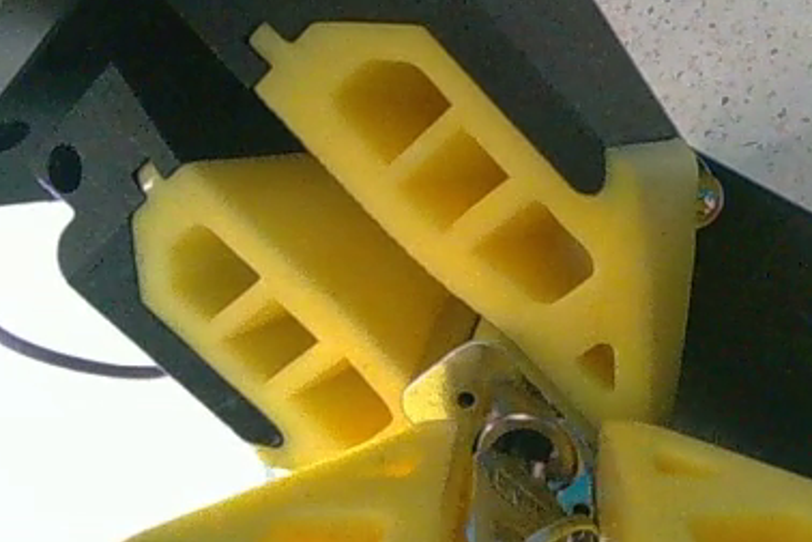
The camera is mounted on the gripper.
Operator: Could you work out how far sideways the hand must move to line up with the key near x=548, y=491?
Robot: 2 millimeters right.
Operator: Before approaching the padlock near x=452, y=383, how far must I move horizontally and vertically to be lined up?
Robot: 9 millimeters left, 5 millimeters up.
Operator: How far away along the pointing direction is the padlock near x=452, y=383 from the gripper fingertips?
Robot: 8 millimeters.
